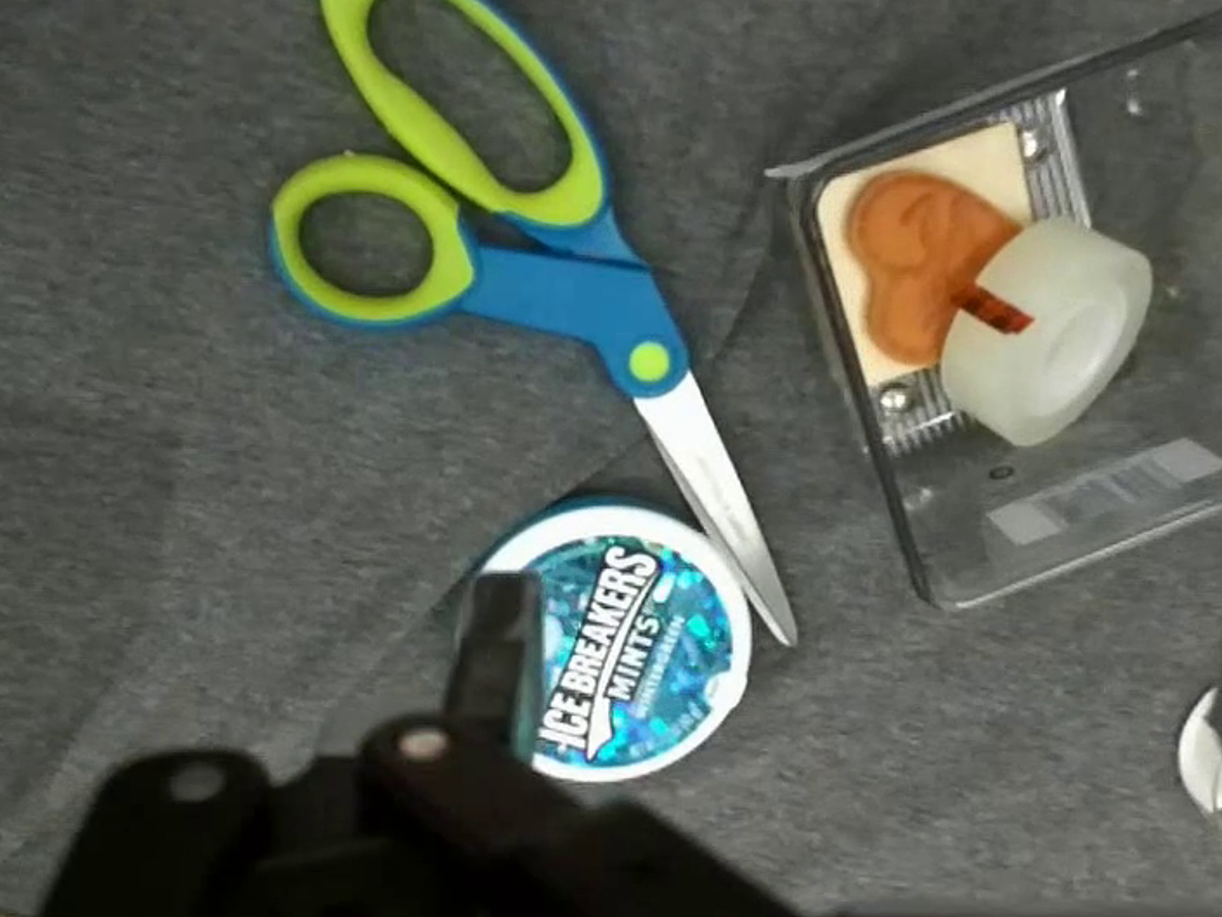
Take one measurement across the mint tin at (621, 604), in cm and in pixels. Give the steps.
Actual size ≈ 7.6 cm
Opposite edges: (596, 499), (661, 766)
Apparent size = √((661 - 596)² + (766 - 499)²) = 275 px
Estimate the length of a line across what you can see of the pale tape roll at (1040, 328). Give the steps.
Actual size ≈ 5.4 cm
Opposite edges: (992, 431), (1099, 232)
Apparent size = √((1099 - 992)² + (431 - 232)²) = 226 px
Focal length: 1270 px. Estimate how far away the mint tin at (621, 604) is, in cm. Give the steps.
Depth = focal length · actual size / apparent size = 1270 · 7.6 / 275 = 35.1 cm
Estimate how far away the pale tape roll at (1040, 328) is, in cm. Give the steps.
Depth = focal length · actual size / apparent size = 1270 · 5.4 / 226 = 30.3 cm
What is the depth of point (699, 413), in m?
0.337
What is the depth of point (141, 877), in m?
0.096
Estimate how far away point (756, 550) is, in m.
0.352
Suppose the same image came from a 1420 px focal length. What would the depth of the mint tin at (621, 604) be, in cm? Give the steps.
Depth = focal length · actual size / apparent size = 1420 · 7.6 / 275 = 39.2 cm
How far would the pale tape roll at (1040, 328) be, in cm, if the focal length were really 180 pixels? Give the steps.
Depth = focal length · actual size / apparent size = 180 · 5.4 / 226 = 4.3 cm
